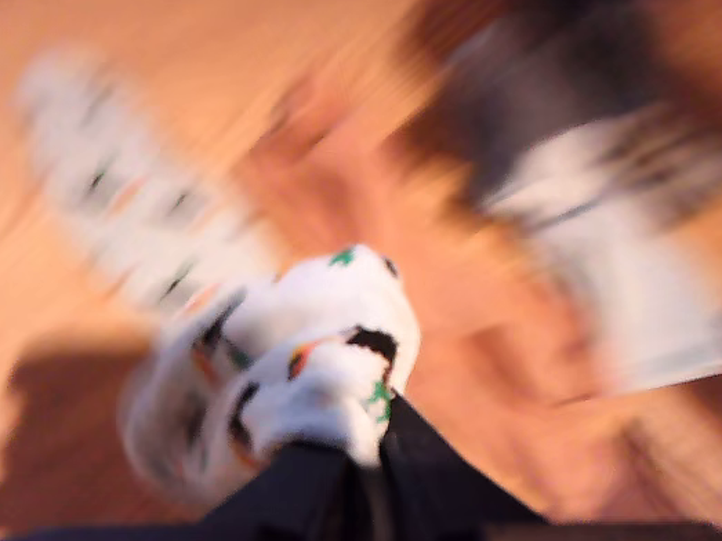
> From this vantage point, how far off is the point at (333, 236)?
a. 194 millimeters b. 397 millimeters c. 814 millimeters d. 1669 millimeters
b. 397 millimeters
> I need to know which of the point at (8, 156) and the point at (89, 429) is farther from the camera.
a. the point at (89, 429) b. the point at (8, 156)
b. the point at (8, 156)
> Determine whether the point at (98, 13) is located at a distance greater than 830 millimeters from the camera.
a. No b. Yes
a. No
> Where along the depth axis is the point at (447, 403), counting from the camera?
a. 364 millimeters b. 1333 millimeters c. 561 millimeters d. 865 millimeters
a. 364 millimeters
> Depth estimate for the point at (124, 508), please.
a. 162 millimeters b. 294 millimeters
b. 294 millimeters
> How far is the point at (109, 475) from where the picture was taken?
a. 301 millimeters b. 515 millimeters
a. 301 millimeters
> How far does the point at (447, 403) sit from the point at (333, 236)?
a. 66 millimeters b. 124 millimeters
b. 124 millimeters
